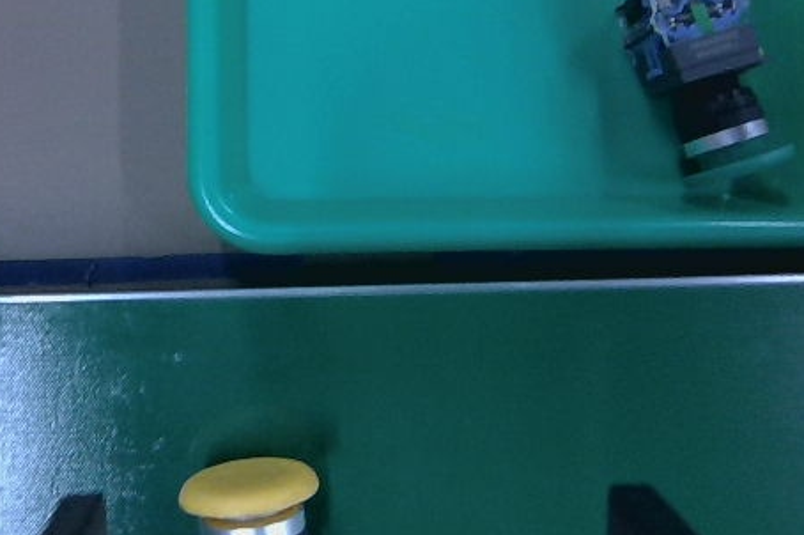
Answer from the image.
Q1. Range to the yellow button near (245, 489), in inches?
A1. The depth is 9.0 inches.

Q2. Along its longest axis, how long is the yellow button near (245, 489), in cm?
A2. Roughly 3.8 centimeters.

